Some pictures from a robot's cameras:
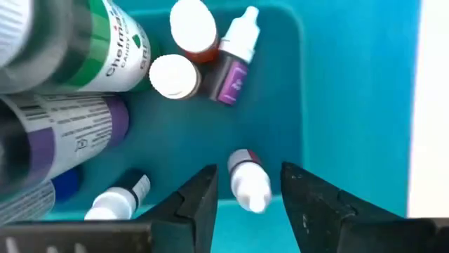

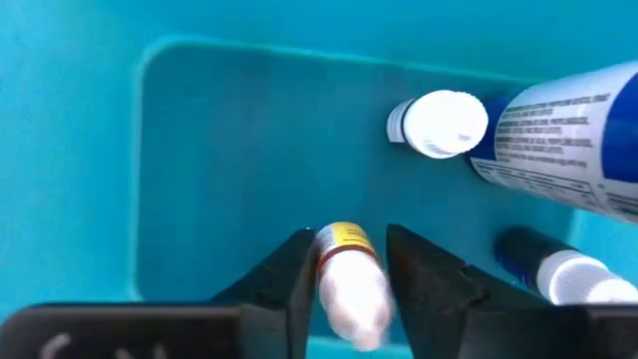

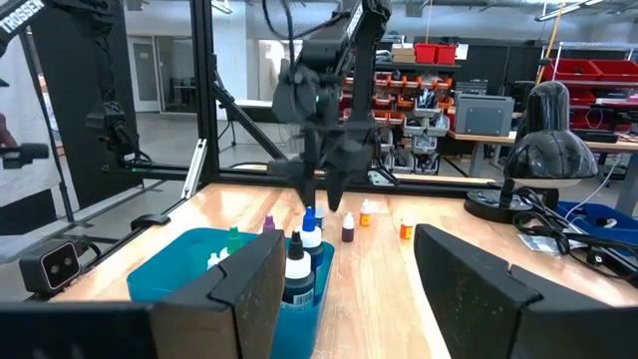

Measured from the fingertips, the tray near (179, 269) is 33 centimeters away.
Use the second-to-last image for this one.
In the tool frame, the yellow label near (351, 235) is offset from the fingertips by 0 centimeters to the left, 1 centimeter up and 1 centimeter back.
